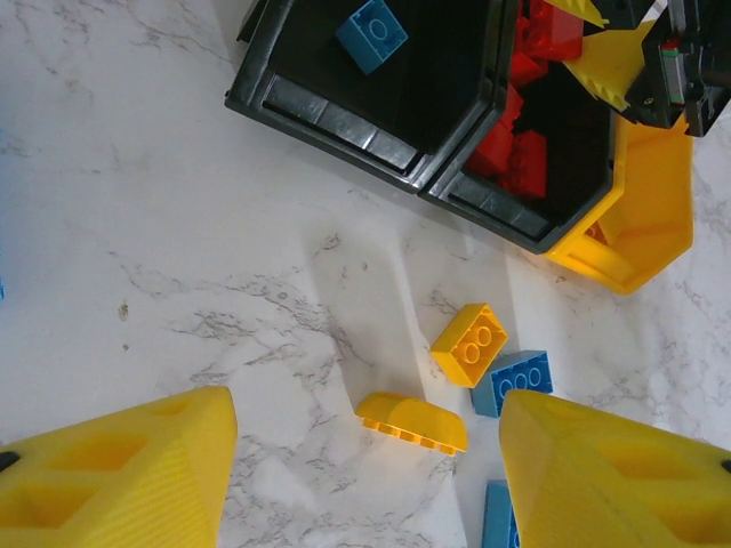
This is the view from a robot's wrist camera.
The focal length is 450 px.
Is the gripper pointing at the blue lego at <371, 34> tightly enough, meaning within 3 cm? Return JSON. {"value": false}
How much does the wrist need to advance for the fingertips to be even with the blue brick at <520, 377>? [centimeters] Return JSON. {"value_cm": 17.1}
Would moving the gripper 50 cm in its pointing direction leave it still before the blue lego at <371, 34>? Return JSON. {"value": false}
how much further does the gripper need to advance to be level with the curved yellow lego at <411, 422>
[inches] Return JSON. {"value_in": 4.1}
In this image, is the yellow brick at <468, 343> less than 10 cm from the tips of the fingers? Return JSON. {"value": false}
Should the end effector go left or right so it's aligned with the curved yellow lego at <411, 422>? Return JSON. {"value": "right"}
